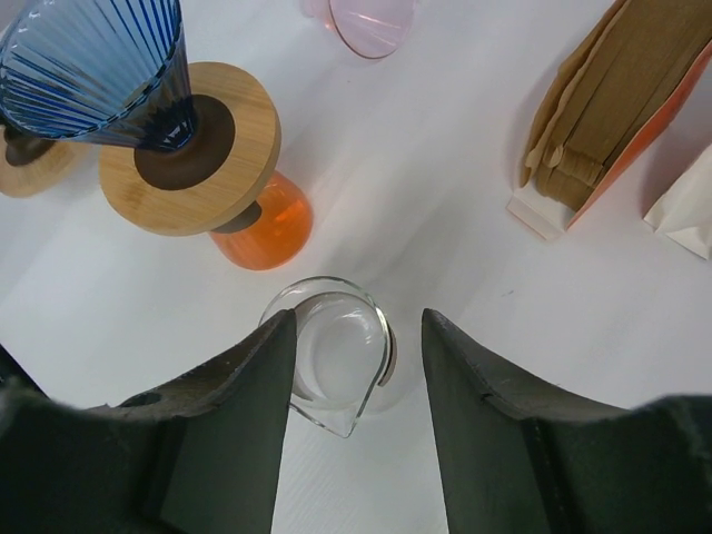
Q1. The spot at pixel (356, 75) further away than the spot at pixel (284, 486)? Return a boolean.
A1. true

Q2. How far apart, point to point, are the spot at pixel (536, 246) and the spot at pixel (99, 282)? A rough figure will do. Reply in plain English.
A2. Looks like 0.40m.

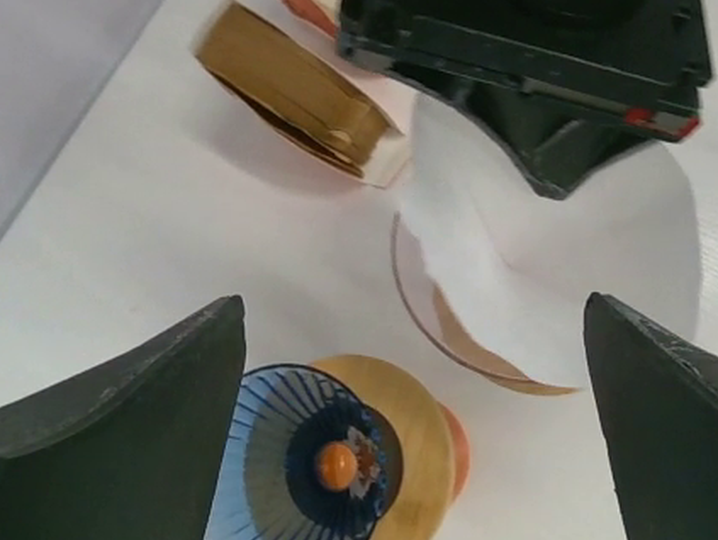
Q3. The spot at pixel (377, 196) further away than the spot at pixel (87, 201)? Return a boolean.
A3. false

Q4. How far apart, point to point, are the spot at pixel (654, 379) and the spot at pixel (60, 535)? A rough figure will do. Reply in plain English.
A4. Looks like 0.08m.

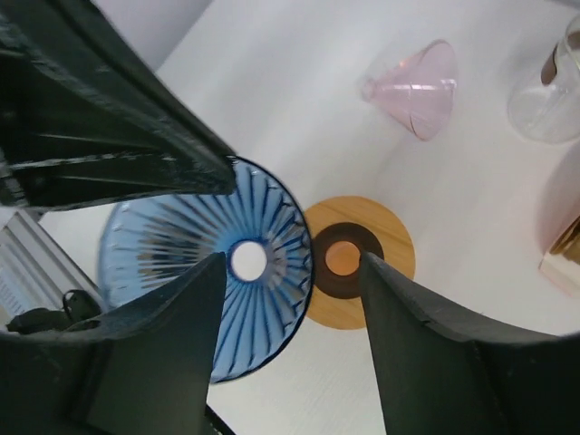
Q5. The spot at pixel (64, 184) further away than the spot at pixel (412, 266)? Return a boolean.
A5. false

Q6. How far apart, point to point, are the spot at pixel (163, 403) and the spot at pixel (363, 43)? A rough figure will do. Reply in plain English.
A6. Looks like 0.56m.

